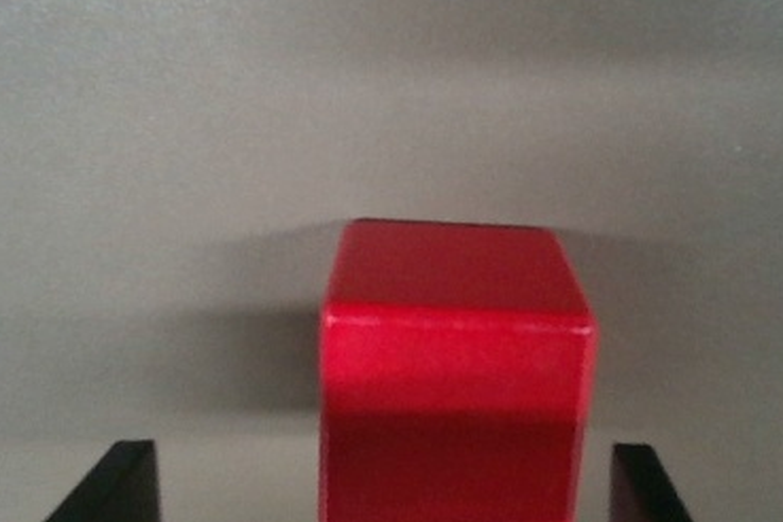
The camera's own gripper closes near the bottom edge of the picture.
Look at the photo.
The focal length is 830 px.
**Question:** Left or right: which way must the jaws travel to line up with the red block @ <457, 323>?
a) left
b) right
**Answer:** b) right

